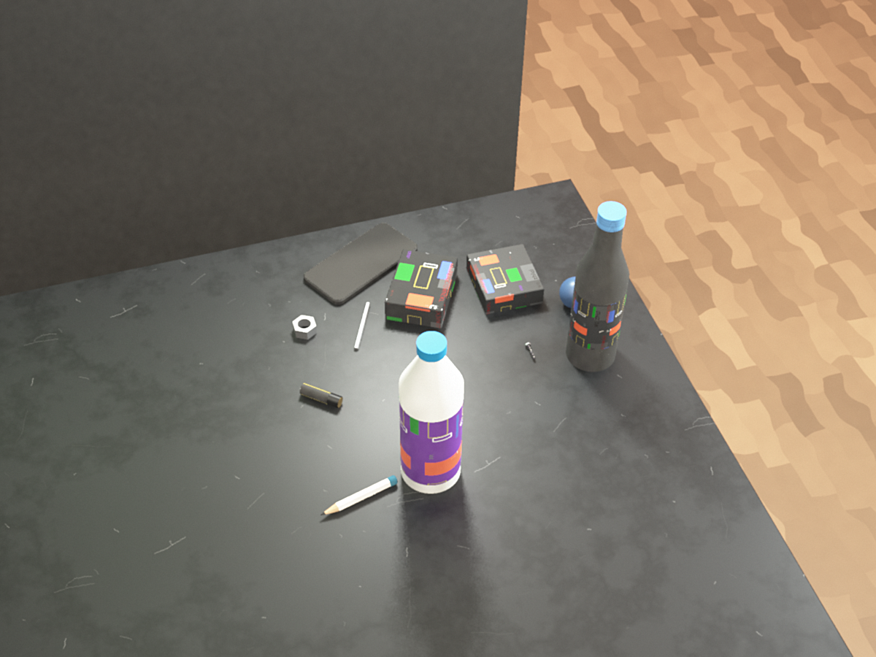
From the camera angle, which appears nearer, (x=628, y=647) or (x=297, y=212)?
(x=628, y=647)

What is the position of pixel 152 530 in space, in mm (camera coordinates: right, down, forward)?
(-305, 216, 1315)

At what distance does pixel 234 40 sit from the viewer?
164.9 centimetres

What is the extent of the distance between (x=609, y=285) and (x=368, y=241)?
37.6 cm

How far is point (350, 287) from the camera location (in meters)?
1.551

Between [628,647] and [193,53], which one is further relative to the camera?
[193,53]

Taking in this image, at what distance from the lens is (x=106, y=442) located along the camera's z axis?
139.4cm

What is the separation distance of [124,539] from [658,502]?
57.6 cm

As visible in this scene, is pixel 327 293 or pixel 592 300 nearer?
pixel 592 300

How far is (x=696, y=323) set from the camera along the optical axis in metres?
2.688

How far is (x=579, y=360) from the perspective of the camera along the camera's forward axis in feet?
4.801

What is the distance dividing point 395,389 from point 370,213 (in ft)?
1.851

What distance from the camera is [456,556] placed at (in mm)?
1297

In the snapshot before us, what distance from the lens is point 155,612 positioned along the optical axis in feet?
4.098

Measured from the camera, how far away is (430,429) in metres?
1.266

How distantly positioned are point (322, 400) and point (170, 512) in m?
0.216

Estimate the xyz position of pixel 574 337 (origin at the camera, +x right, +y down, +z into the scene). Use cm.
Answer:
(16.1, 1.1, 144.5)
